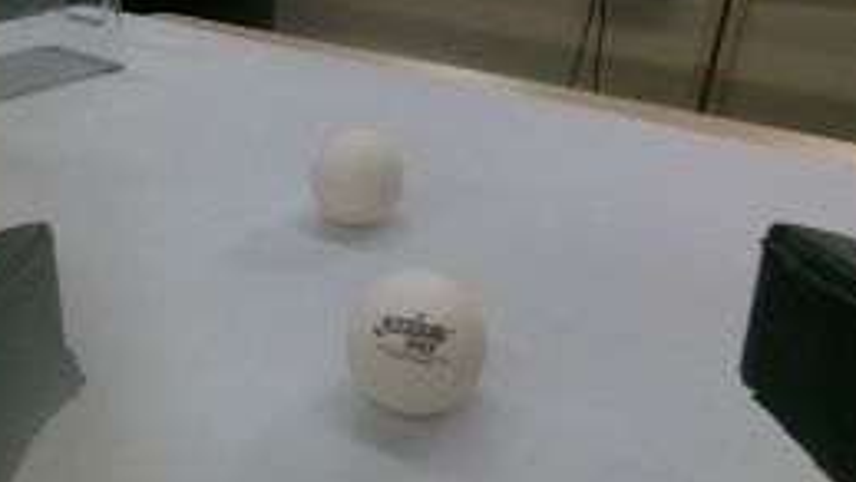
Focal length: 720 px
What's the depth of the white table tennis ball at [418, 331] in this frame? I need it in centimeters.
18.5 cm.
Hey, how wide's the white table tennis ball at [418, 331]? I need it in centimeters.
3.6 cm.
